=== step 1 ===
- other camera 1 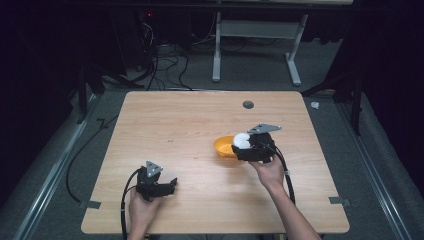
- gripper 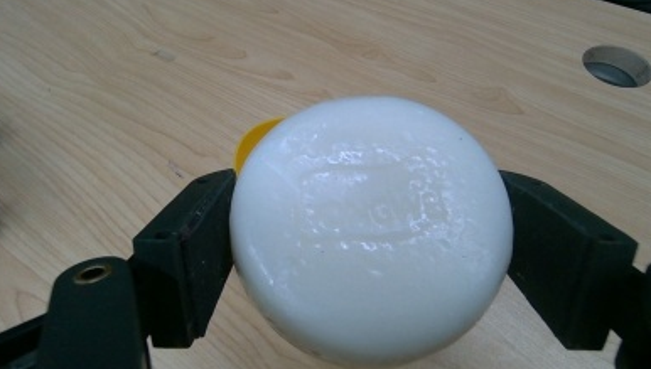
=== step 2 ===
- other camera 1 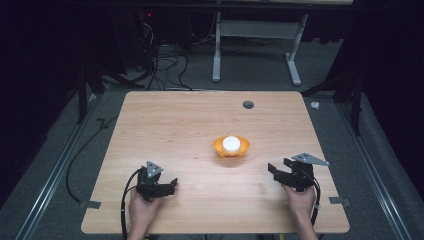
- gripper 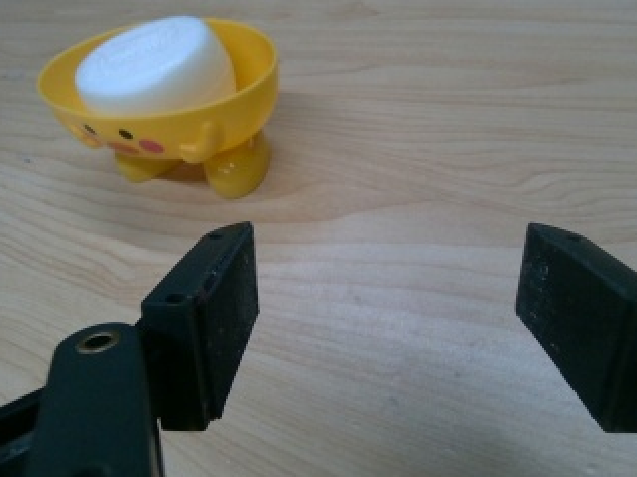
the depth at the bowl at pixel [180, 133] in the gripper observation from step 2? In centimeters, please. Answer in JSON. {"estimate_cm": 17.7}
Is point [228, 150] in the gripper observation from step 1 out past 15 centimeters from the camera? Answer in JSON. {"estimate": true}
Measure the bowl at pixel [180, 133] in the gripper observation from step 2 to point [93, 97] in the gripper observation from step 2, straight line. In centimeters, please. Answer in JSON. {"estimate_cm": 4.2}
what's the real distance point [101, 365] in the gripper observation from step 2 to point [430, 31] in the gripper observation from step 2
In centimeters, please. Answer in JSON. {"estimate_cm": 27.3}
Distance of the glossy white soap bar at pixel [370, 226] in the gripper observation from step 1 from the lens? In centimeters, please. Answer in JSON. {"estimate_cm": 7.5}
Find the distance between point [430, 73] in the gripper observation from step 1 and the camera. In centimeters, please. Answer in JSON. {"estimate_cm": 28.8}
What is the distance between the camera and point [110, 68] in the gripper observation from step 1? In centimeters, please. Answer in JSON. {"estimate_cm": 31.0}
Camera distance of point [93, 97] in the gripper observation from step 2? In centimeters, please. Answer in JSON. {"estimate_cm": 18.5}
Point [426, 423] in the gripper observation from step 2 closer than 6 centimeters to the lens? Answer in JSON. {"estimate": false}
